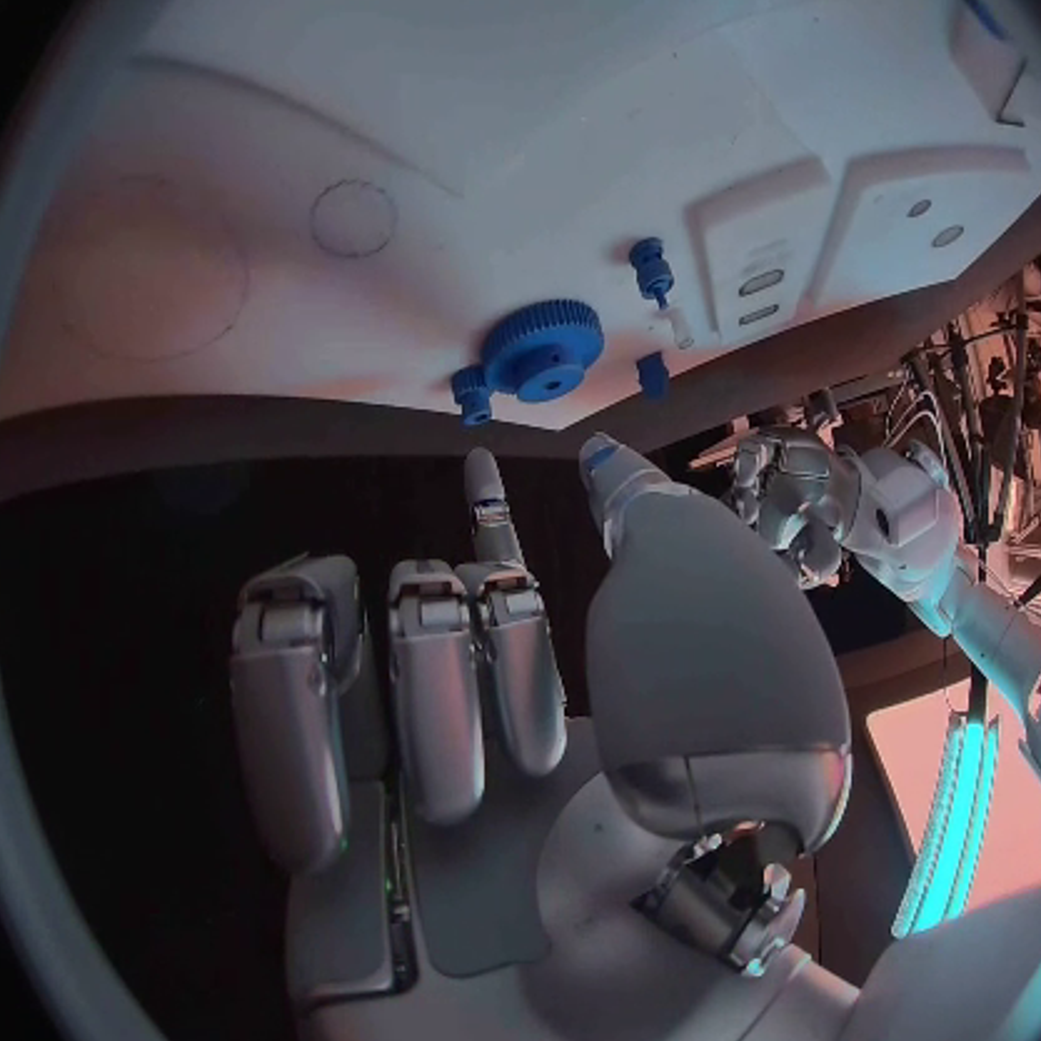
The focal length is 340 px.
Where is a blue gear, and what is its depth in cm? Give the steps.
Location: (540, 353)
Endpoints: (482, 367), (603, 337)
Span in pixels = sqrt((603 - 482)^2 + (367 - 337)^2) = 125 px
True span ≈ 5.7 cm
Distance from the camera = focal length * true span / span in pixels = 340 * 5.7 / 125 = 15.5 cm
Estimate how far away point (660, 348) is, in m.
0.21
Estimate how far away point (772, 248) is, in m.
0.11
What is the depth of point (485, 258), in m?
0.10
